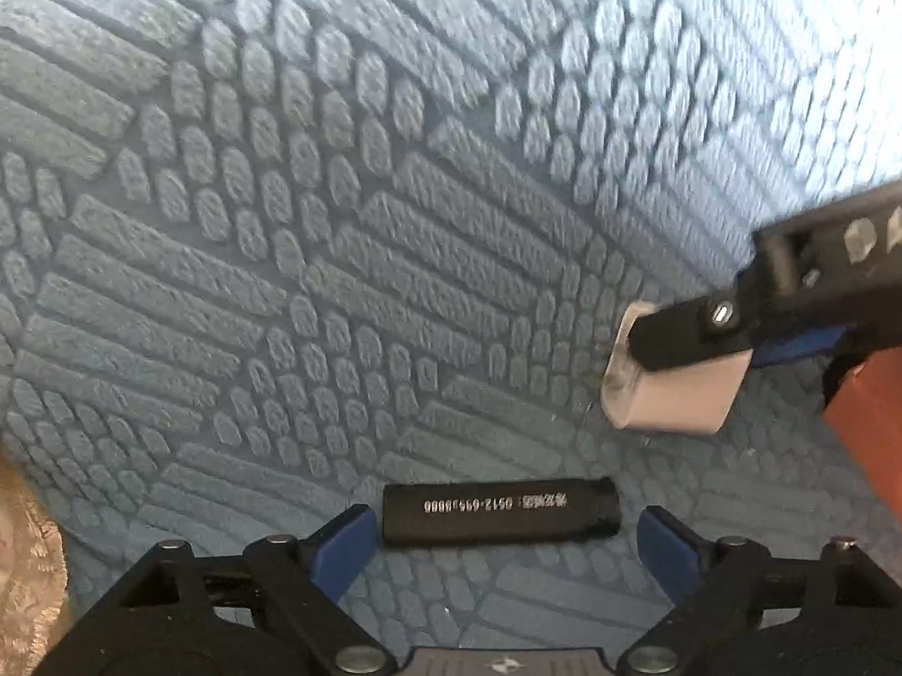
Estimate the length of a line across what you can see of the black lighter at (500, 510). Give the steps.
Physical size ≈ 1.9 cm
Opposite edges: (499, 481), (502, 543)
Apparent size = √((502 − 499)² + (543 − 481)²) = 62 px
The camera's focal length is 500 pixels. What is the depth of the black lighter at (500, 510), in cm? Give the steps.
Distance from the camera = focal length × physical size ÷ apparent size = 500 × 1.9 ÷ 62 = 15.3 cm
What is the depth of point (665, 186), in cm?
12.0
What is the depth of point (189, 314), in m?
0.088
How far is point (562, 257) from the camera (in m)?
0.123
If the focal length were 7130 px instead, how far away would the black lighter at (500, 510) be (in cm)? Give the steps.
Distance from the camera = focal length × physical size ÷ apparent size = 7130 × 1.9 ÷ 62 = 218.5 cm
